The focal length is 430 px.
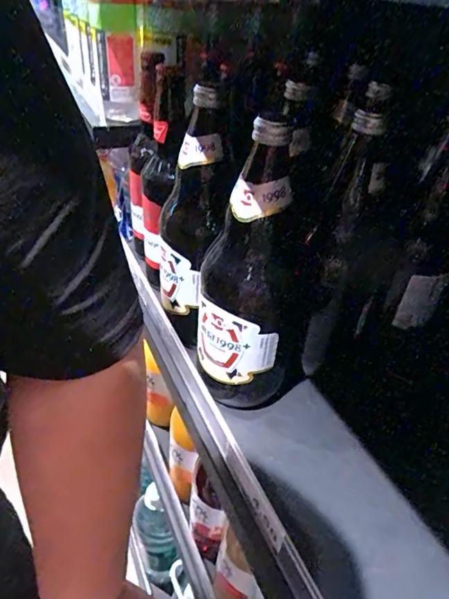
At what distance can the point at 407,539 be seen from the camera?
1.121ft

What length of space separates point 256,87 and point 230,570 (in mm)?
565

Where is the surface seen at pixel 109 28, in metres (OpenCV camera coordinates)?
(-0.136, -0.322, 0.513)

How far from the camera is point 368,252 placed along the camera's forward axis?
1.638 ft

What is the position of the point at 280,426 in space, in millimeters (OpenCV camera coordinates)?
(55, 124, 422)

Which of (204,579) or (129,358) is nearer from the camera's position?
(129,358)

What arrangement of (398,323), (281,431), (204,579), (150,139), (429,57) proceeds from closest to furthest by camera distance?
(429,57) < (281,431) < (398,323) < (150,139) < (204,579)

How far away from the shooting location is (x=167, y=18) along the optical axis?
53.9 centimetres

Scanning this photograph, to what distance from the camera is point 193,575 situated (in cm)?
63.0

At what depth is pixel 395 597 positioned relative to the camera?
0.306 m

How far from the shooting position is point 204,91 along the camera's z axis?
1.222 feet

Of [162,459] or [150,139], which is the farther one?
[162,459]

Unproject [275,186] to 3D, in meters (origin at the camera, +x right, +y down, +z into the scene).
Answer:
(0.037, -0.083, 0.317)

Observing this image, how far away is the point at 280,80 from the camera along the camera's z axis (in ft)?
1.380

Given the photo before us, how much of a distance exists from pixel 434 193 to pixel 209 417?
0.927 ft

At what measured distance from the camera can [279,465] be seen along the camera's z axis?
38.7 centimetres

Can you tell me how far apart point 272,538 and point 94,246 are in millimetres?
249

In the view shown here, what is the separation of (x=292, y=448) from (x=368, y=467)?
0.069 metres

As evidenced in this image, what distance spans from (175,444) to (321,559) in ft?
1.129

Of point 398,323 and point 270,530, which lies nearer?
point 270,530

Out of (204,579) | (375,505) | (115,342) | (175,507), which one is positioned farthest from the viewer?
(175,507)

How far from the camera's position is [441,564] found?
331 millimetres

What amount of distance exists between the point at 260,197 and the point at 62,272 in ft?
0.490
